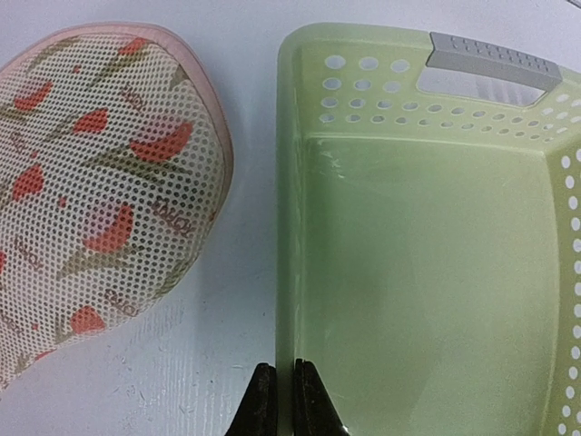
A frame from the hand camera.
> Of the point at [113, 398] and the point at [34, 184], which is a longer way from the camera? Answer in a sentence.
Of the point at [113, 398] and the point at [34, 184], the camera is farther from the point at [113, 398].
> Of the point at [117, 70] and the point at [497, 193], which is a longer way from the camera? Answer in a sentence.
Of the point at [117, 70] and the point at [497, 193], the camera is farther from the point at [497, 193].
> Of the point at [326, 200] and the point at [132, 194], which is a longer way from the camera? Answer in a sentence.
Of the point at [326, 200] and the point at [132, 194], the camera is farther from the point at [326, 200].
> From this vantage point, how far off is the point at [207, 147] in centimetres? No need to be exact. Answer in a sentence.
The depth of the point at [207, 147] is 14cm.
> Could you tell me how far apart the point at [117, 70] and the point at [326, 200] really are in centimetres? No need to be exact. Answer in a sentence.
The point at [117, 70] and the point at [326, 200] sit about 14cm from each other.
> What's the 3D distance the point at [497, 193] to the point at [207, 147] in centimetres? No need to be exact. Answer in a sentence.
The point at [207, 147] lies at a distance from the point at [497, 193] of about 18cm.
